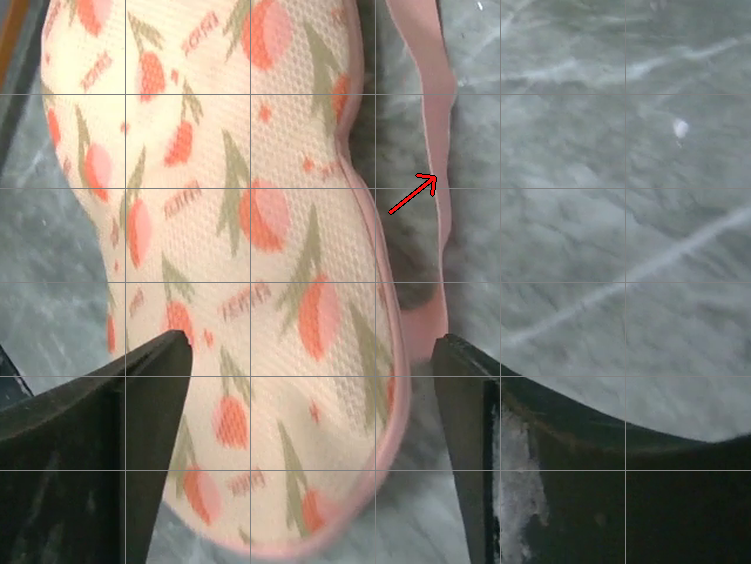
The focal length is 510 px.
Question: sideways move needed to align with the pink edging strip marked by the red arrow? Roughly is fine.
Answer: Right 49 mm.

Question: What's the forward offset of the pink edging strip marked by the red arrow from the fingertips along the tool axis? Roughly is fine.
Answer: 88 mm.

